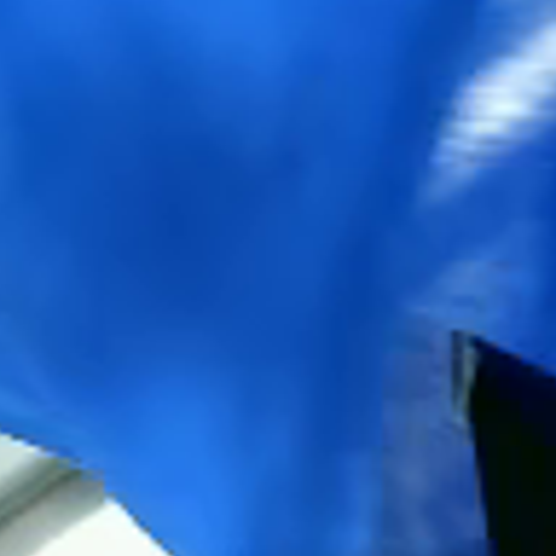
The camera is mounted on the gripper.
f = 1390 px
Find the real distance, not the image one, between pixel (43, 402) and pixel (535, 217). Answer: 0.089 m
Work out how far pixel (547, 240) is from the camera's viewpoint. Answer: 0.245 m
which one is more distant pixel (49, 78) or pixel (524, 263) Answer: pixel (524, 263)
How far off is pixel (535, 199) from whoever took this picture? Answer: 0.240 m
